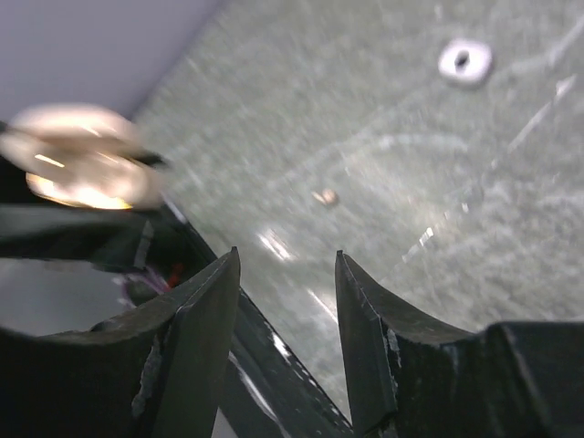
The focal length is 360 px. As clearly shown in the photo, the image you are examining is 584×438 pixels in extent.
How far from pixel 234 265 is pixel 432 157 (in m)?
0.339

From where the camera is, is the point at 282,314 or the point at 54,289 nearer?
the point at 282,314

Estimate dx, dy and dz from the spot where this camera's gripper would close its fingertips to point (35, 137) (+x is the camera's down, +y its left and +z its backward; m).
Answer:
(-0.053, 0.111, -0.007)

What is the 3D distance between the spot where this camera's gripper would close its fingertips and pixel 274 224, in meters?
0.327

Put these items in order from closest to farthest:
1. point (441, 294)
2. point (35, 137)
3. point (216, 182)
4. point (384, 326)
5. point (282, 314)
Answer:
point (384, 326) → point (35, 137) → point (441, 294) → point (282, 314) → point (216, 182)

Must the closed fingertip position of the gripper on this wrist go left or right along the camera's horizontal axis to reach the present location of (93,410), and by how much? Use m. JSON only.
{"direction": "left", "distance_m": 0.025}

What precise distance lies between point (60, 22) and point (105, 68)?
0.291 feet

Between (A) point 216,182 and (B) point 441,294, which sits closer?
(B) point 441,294

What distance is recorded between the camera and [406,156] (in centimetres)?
42.6

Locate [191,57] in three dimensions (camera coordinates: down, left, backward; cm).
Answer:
(-27.6, 18.5, -61.5)

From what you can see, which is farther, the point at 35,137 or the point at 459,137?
the point at 459,137

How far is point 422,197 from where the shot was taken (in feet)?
1.336

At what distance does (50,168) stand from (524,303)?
395mm

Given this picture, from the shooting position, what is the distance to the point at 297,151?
0.487 meters

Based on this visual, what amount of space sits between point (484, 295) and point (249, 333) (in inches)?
10.79

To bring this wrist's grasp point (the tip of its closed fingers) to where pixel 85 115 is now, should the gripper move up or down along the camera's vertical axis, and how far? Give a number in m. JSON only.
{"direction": "up", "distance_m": 0.062}

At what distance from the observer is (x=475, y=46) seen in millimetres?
415

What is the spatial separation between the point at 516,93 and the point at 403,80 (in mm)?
127

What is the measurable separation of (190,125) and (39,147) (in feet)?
1.442

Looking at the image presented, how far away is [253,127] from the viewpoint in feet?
1.724

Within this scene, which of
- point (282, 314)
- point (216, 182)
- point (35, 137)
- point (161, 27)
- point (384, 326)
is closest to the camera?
point (384, 326)

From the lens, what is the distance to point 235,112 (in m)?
0.546

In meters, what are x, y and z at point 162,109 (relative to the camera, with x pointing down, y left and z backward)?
(-0.183, 0.233, -0.613)

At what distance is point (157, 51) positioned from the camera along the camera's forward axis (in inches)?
24.53

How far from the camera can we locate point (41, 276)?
63.1 cm

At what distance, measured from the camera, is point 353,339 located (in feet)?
0.328

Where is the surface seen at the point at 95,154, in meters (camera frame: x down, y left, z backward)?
(-0.029, 0.094, -0.165)
